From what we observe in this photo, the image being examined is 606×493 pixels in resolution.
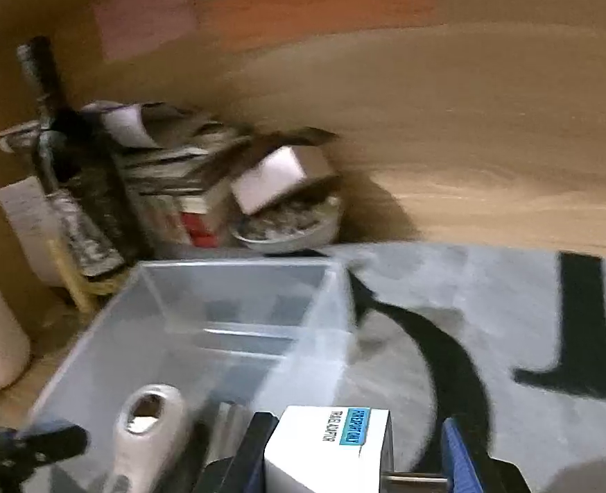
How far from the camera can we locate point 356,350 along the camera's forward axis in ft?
0.966

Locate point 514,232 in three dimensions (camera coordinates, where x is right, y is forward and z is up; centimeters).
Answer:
(20.6, 38.4, 2.0)

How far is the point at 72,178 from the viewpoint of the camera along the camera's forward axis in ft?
1.057

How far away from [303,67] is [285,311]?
0.241m

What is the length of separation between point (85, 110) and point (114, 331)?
0.196 m

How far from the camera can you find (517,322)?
10.86 inches

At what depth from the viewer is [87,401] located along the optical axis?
249mm

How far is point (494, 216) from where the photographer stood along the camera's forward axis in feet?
1.270

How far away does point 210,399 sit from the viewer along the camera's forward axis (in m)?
0.284

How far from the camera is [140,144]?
37.9cm

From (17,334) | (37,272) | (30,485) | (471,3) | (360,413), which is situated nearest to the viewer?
(360,413)

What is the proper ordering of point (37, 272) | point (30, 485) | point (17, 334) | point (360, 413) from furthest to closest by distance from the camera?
point (37, 272) > point (17, 334) > point (30, 485) > point (360, 413)

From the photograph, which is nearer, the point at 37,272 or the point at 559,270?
the point at 559,270

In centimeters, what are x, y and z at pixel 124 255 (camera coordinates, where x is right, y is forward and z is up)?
(-16.3, 36.7, -0.3)

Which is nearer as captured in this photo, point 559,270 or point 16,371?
point 559,270

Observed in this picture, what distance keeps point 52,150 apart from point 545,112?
41.9 centimetres

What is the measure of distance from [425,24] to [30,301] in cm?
52.9

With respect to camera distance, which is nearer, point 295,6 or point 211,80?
point 295,6

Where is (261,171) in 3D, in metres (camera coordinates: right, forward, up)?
(-0.039, 0.387, 0.068)

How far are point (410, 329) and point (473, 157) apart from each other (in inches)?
7.04

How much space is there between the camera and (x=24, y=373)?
1.277 feet

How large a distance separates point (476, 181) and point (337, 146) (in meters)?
0.140

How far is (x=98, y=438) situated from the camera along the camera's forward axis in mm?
250
